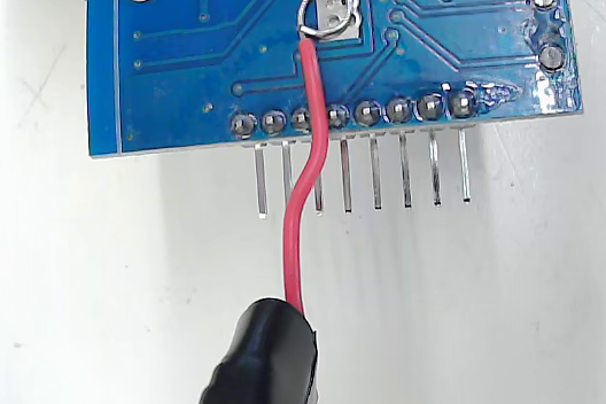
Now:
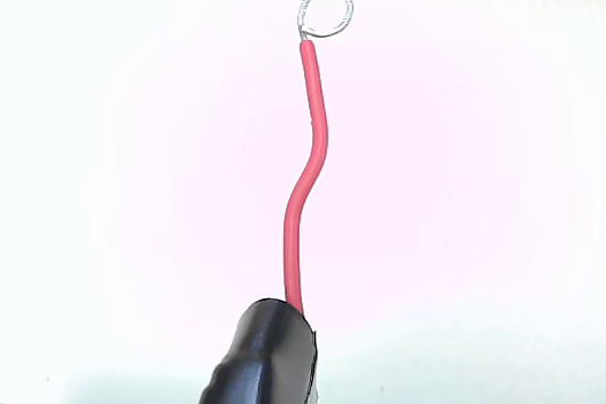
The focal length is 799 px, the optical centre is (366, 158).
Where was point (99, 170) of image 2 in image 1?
out of view
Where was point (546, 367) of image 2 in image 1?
out of view
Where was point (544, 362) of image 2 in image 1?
out of view
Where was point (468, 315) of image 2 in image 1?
out of view
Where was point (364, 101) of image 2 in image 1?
[123, 393]
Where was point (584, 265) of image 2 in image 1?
out of view
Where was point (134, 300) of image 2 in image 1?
out of view
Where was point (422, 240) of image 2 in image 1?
out of view
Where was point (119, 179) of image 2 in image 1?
out of view
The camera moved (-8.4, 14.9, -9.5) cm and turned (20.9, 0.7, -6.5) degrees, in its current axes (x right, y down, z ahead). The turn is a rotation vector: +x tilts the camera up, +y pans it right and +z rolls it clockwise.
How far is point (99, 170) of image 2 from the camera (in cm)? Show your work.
Same point in image 1: out of view, so can't triangulate
Depth by eye: about 26.0 cm
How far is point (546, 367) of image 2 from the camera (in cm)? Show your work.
Same point in image 1: out of view, so can't triangulate
Depth by eye: about 22.9 cm
